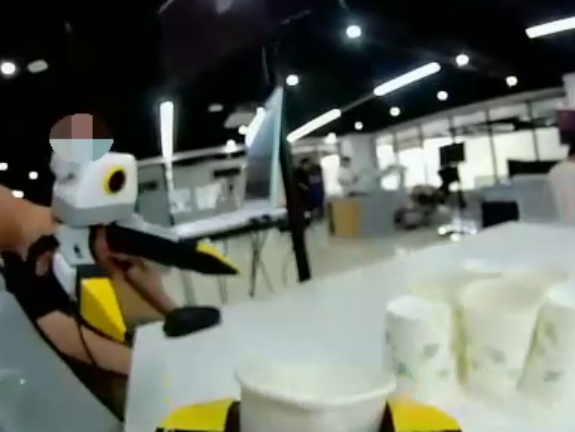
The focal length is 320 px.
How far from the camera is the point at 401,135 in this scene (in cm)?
524.0

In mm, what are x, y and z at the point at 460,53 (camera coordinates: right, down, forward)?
(2265, -2319, 3433)

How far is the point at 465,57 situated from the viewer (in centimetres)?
333.2

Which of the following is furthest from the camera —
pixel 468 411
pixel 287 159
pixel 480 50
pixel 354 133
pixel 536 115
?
pixel 354 133

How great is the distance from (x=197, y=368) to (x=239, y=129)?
19.261 ft

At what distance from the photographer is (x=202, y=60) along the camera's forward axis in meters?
0.72

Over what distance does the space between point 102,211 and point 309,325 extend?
30.2 cm

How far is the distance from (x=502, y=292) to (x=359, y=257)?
383.0cm

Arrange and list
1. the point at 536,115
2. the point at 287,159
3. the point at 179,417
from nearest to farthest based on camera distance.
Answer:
the point at 179,417 < the point at 287,159 < the point at 536,115

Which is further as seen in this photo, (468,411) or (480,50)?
(480,50)

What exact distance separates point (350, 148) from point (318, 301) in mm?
5269

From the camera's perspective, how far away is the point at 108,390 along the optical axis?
23.00 inches

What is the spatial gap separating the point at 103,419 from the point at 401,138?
569.5 centimetres

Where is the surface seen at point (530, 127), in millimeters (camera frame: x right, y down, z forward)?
(3898, -1629, 3923)

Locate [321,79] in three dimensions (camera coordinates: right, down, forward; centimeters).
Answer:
(48.9, -208.2, 448.9)

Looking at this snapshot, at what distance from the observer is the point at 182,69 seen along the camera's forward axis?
0.78 metres

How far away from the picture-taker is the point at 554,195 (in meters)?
1.49

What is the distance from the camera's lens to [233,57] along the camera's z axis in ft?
2.20

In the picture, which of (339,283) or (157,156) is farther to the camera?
(157,156)

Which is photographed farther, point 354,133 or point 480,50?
point 354,133

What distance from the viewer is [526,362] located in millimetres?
174

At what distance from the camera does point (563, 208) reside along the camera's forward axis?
4.764 feet

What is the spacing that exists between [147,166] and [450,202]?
542.3 cm
